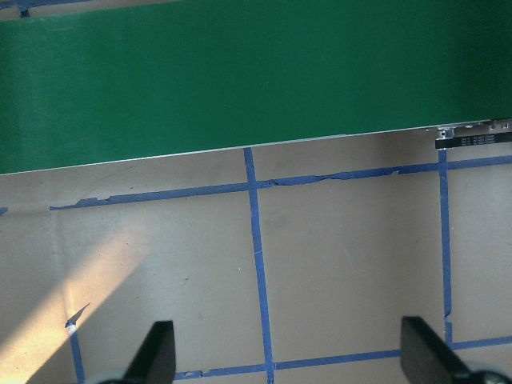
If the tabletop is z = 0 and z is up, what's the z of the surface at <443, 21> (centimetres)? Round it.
~7 centimeters
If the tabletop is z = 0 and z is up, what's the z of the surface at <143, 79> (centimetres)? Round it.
~7 centimeters
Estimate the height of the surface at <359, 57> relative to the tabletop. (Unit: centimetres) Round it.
~7 centimeters
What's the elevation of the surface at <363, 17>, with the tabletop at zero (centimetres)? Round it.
~7 centimeters
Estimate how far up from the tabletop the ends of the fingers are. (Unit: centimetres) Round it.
~30 centimeters
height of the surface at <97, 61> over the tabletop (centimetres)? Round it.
~7 centimeters
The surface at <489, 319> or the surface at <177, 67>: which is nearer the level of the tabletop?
the surface at <489, 319>
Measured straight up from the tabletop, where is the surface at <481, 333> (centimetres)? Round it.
~0 centimeters
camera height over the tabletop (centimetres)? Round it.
~45 centimeters
